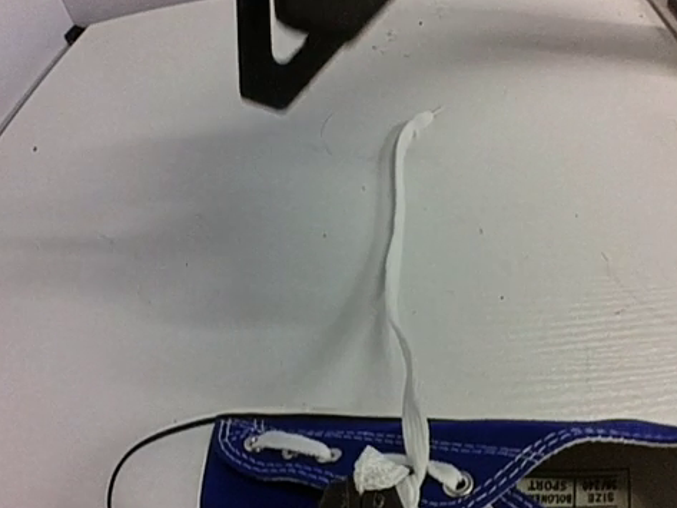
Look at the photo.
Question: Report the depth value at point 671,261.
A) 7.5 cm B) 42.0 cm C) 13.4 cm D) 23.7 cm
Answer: D

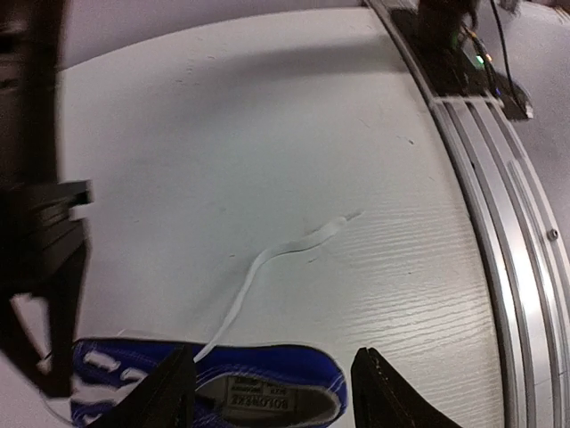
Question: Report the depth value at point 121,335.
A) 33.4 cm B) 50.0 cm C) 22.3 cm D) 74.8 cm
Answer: C

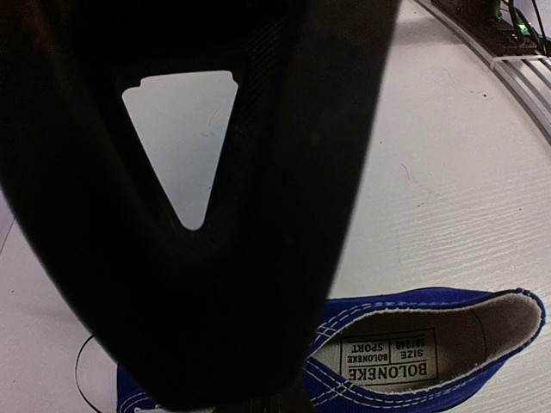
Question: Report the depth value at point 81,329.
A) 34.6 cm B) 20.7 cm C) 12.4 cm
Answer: B

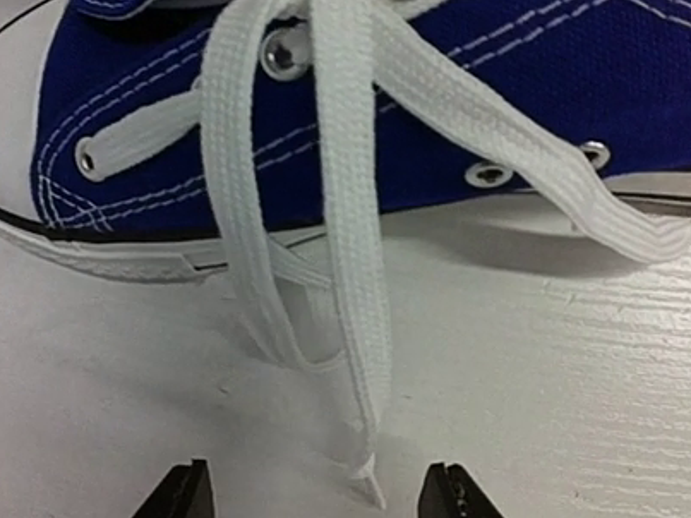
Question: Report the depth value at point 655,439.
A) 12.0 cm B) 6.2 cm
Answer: A

